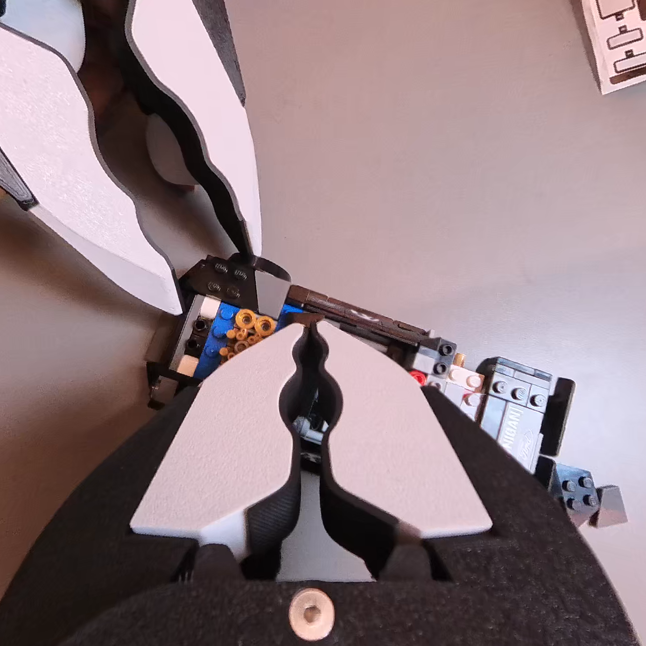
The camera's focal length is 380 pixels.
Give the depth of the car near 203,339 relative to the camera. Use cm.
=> Approximately 14.7 centimeters
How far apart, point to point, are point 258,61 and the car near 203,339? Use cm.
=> Approximately 15.1 centimeters
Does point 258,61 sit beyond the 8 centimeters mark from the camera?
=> Yep
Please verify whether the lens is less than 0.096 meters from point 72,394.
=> Nope
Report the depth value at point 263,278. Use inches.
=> Approximately 6.0 inches
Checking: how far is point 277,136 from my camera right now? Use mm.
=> Approximately 195 millimeters
